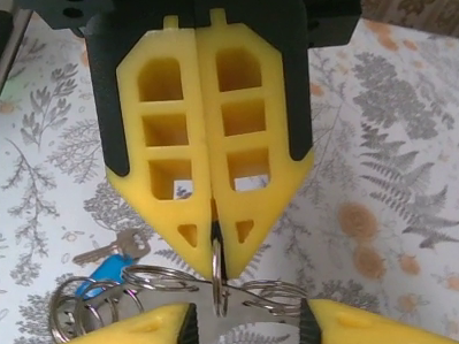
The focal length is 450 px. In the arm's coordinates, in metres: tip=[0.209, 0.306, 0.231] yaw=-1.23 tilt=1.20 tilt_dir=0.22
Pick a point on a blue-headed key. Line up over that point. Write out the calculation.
Blue-headed key: pixel (108, 265)
Spot straight below the gripper: below the image
Offset right in the image ≈ -0.037 m
Offset up in the image ≈ 0.118 m
Image right, in the arm's axes = (cos(yaw), sin(yaw)) = (cos(-1.23), sin(-1.23)) = (0.334, -0.942)
Image up, in the arm's axes = (-sin(yaw), cos(yaw)) = (0.942, 0.334)
Move = offset right * image right + offset up * image up = -0.037 * (0.334, -0.942) + 0.118 * (0.942, 0.334) = (0.099, 0.074) m
Target = tip + move = (0.209, 0.306) + (0.099, 0.074) = (0.308, 0.380) m
Distance to move = sqrt(0.099^2 + 0.074^2) = 0.124 m
Lined up before the move (within 0.02 m)? 0.124 >= 0.02, so no
